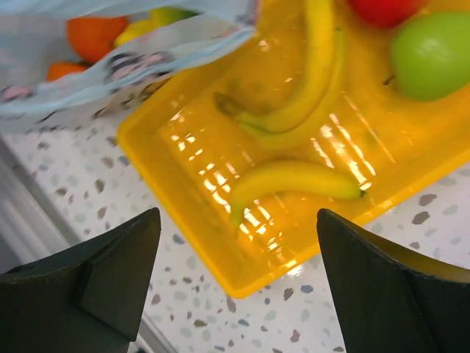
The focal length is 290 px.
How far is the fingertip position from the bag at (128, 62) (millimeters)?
The bag is 123 millimetres away.

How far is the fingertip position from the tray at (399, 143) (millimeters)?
The tray is 266 millimetres away.

